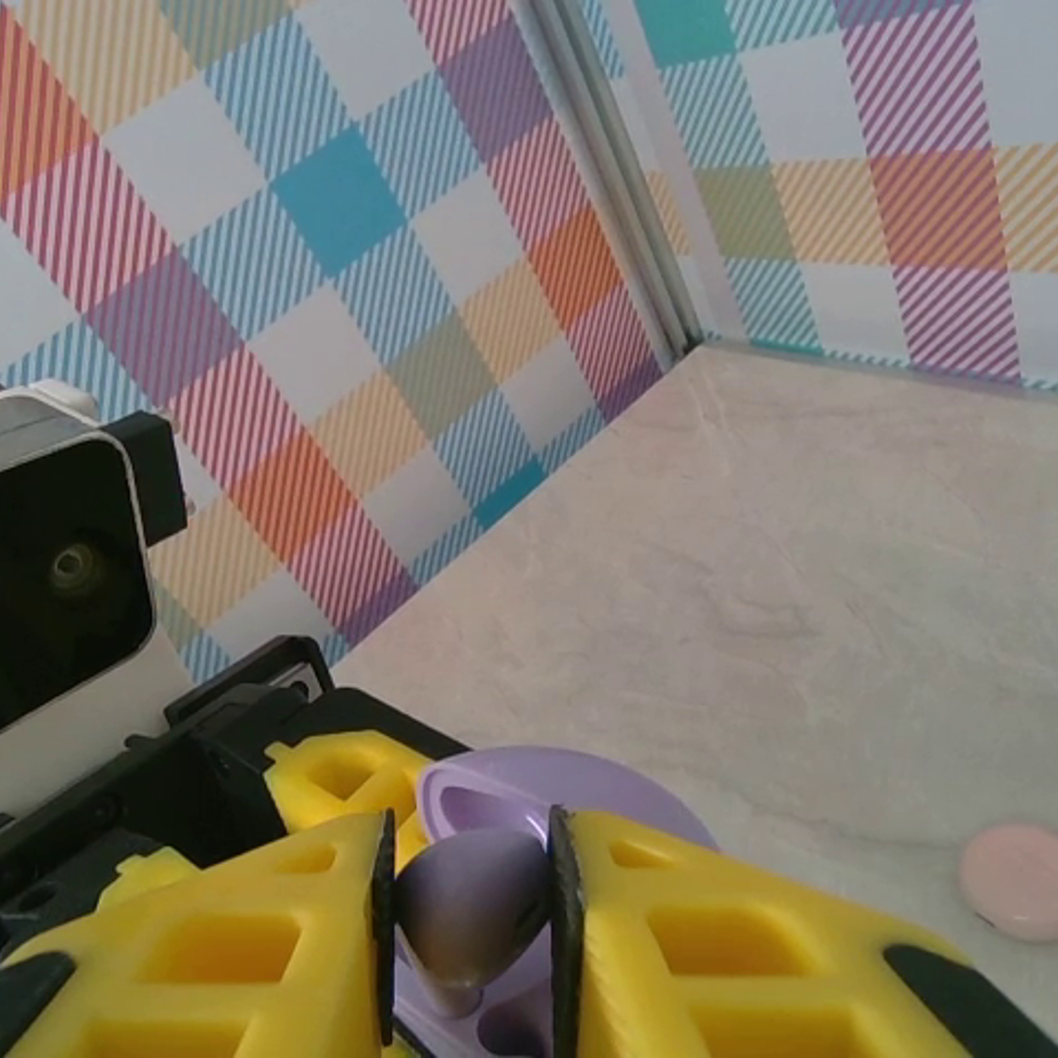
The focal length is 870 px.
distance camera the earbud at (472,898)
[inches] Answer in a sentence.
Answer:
From where the picture was taken, the earbud at (472,898) is about 3.2 inches away.
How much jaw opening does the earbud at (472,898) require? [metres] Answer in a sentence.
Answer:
Width-wise, the earbud at (472,898) comes in at 0.017 metres.
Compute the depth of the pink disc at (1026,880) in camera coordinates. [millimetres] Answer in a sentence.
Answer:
From where the picture was taken, the pink disc at (1026,880) is about 369 millimetres away.
